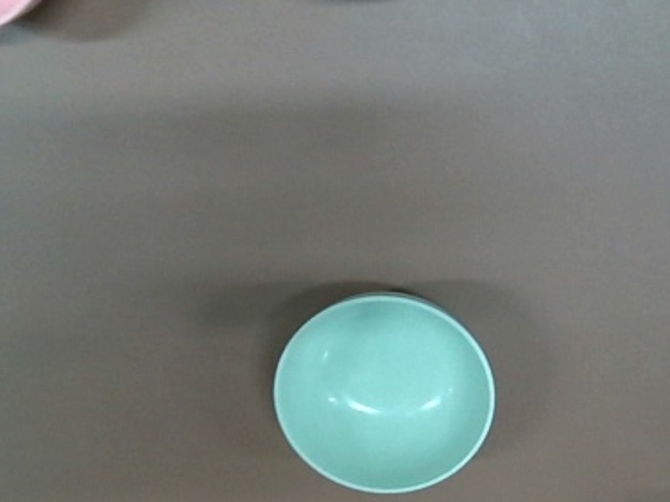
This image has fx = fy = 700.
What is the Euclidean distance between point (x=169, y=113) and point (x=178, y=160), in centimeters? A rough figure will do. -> 3
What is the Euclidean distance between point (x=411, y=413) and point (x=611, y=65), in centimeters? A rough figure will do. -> 25
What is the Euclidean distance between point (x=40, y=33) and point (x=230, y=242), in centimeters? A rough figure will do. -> 17
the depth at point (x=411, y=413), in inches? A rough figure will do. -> 18
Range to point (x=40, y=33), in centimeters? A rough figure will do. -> 44
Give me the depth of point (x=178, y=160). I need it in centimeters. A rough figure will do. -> 45
